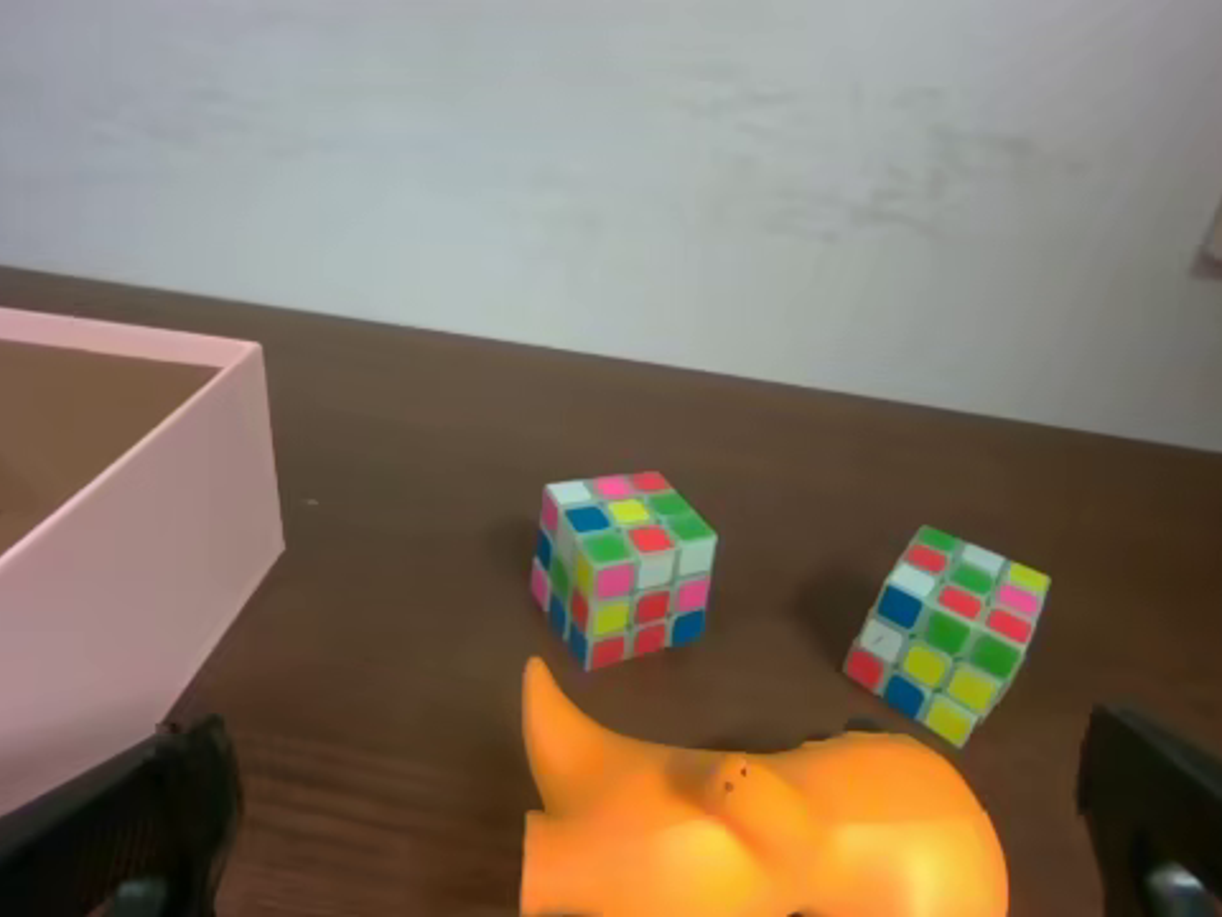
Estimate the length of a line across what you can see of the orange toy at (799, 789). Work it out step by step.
True size ≈ 12.2 cm
Endpoints: (537, 786), (967, 791)
Apparent size = √((967 - 537)² + (791 - 786)²) = 430 px
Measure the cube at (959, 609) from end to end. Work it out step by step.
True size ≈ 7.6 cm
Endpoints: (907, 715), (989, 550)
Apparent size = √((989 - 907)² + (715 - 550)²) = 184 px
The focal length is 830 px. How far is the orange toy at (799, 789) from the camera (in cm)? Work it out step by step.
Distance from the camera = focal length × true size / apparent size = 830 × 12.2 / 430 = 23.5 cm
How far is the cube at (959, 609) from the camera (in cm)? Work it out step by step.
Distance from the camera = focal length × true size / apparent size = 830 × 7.6 / 184 = 34.3 cm
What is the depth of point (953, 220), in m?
0.556
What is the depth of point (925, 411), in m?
0.609
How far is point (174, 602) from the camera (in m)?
0.284
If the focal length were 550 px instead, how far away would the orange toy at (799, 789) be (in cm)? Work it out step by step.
Distance from the camera = focal length × true size / apparent size = 550 × 12.2 / 430 = 15.6 cm
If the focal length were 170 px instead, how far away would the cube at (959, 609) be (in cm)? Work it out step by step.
Distance from the camera = focal length × true size / apparent size = 170 × 7.6 / 184 = 7.0 cm
